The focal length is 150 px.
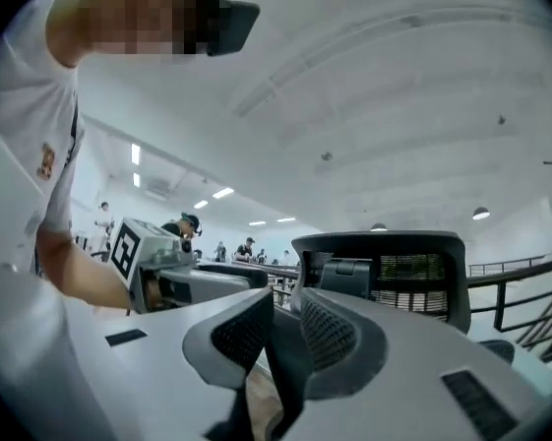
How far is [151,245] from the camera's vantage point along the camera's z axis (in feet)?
0.472

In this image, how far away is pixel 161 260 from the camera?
14.9 cm

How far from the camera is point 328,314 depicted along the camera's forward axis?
0.272 ft

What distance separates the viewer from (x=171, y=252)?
6.58 inches

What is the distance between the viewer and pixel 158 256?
14.8cm

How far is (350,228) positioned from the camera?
5.758 meters

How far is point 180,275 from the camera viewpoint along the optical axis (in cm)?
12.7

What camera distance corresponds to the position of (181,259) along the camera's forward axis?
179 mm

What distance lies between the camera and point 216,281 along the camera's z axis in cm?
12.2
